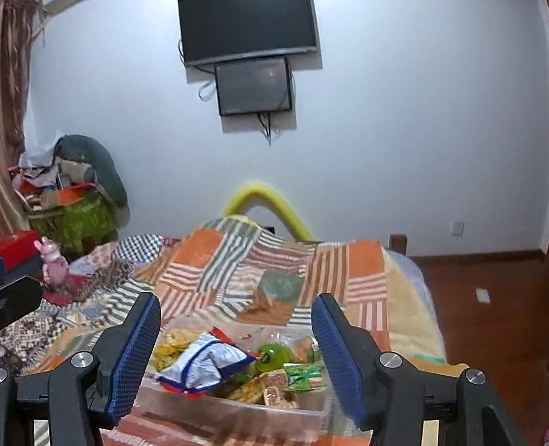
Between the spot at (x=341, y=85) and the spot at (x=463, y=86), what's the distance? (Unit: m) 0.75 metres.
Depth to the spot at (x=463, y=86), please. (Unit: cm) 140 centimetres.
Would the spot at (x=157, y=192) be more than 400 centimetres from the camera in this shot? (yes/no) No.
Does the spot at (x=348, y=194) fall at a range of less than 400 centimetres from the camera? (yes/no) Yes.
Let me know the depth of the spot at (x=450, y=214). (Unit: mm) 1690 millimetres.
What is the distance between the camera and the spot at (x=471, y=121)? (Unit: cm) 147 centimetres.
